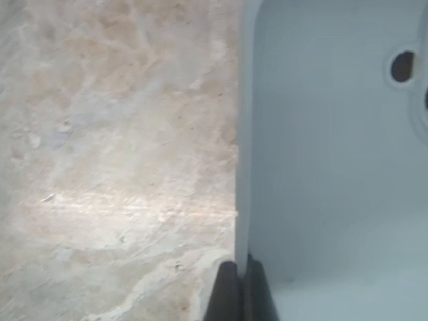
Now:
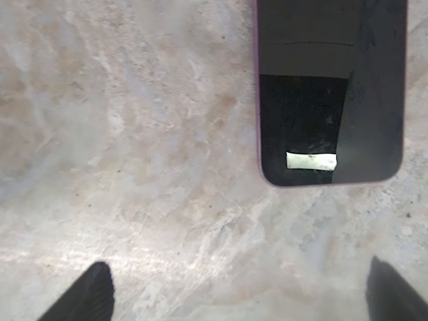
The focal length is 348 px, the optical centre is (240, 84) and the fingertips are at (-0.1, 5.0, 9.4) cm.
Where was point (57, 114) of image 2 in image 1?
[161, 36]
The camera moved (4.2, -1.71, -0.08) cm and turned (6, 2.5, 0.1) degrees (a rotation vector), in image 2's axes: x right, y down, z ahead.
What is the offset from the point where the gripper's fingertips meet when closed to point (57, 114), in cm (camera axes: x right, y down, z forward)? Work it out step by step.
In image 1: (161, 36)
Lens distortion: small
Without the rotation = (161, 36) rotated by (-6, -2.5, -0.1) degrees = (146, 73)
Shift in x = 146 - 57 = 89 px
Pixels from centre = 146 - 240 = -94 px
Depth = (focal length · move right - pixels from centre · move ahead) / shift = (348 · 4.2 - (-94) · (-0.08)) / 89 = (1461.6 - 7.52) / 89 = 1454.08 / 89 = 16.3 cm
Right of the camera = (x - centre x) · depth / focal length = (57 - 240) · 16.3 / 348 = -8.6 cm
Down from the camera = (y - centre y) · depth / focal length = (114 - 84) · 16.3 / 348 = 1.4 cm
Offset = (right, down, depth) - fingertips = (-8.6, 1.4, 16.3) - (-0.1, 5.0, 9.4) = (-8.5, -3.6, 6.9) cm
If I closed now, would that point be between the fingertips? no
